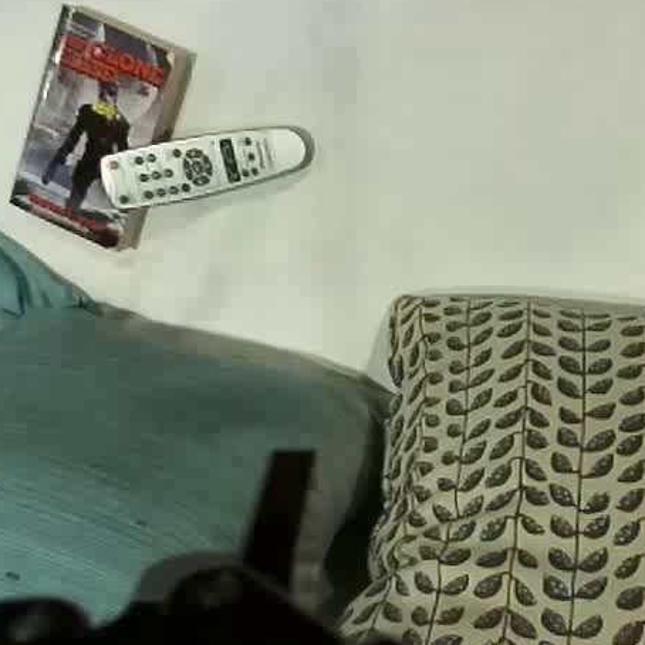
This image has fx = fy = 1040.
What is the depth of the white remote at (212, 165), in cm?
84.1
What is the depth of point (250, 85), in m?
0.842
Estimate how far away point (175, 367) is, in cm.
79.6
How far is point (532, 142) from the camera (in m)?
0.796
